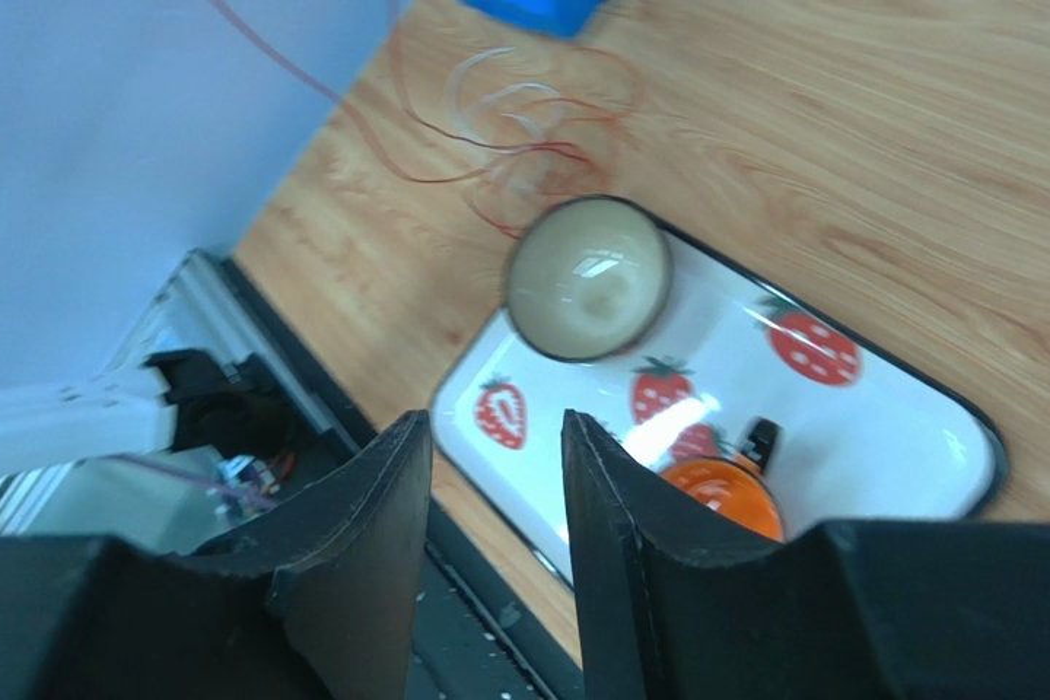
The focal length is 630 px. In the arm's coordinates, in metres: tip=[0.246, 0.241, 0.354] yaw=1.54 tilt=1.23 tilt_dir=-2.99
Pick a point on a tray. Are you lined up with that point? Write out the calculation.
Tray: pixel (890, 452)
Spot straight below the gripper: (718, 500)
Gap right in the picture ≈ 0.109 m
Gap up in the picture ≈ 0.026 m
Picture right, in the arm's axes = (cos(yaw), sin(yaw)) = (cos(1.54), sin(1.54)) = (0.031, 1.000)
Picture up, in the arm's axes = (-sin(yaw), cos(yaw)) = (-1.000, 0.031)
Move = gap right × picture right + gap up × picture up = 0.109 × (0.031, 1.000) + 0.026 × (-1.000, 0.031) = (-0.023, 0.110) m
Target = tip + move = (0.246, 0.241) + (-0.023, 0.110) = (0.223, 0.351) m
Length of the move = √((-0.023)² + 0.110²) = 0.112 m
Lined up (within 0.02 m)? 0.112 ≥ 0.02, so no
